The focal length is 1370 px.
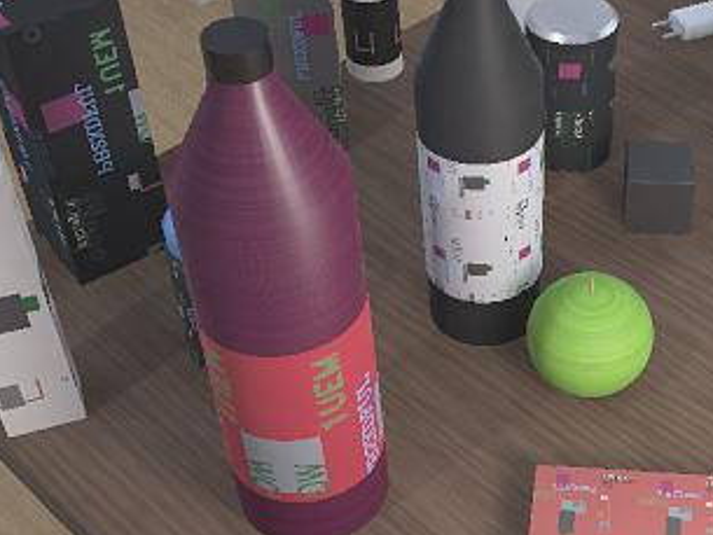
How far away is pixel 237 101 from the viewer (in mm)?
621

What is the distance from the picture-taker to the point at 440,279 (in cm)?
87.5

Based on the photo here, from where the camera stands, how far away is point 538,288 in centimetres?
89.2

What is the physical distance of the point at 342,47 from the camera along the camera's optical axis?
285.6 cm

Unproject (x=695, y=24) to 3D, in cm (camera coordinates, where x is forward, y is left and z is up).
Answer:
(113.3, -28.3, 20.5)

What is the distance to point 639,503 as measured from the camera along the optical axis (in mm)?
767

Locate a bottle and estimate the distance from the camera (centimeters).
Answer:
[279, 295], 66.1 centimeters

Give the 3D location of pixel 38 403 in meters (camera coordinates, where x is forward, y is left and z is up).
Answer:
(0.863, 0.189, -0.082)

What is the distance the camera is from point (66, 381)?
2.814 feet

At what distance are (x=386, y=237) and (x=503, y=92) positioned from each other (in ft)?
0.777

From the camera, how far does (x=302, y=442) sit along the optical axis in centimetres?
73.1

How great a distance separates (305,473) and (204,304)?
0.121 m

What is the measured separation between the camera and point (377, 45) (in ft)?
3.631
